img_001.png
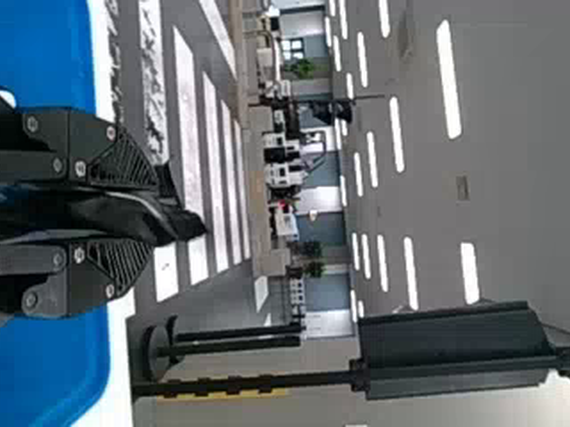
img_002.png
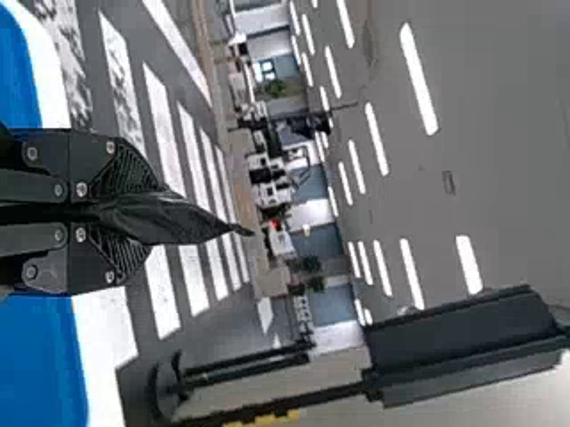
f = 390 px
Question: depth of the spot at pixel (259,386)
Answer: 2.26m

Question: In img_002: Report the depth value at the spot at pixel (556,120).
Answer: 2.33m

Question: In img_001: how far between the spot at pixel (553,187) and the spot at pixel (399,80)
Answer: 3.74m

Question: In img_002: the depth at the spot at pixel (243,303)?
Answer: 5.02m

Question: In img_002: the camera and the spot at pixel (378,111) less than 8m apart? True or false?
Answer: True

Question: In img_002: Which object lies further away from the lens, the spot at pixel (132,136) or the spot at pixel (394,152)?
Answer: The spot at pixel (394,152)

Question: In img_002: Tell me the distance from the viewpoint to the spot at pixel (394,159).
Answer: 5.69m

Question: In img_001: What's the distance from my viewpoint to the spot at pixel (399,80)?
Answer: 5.86m

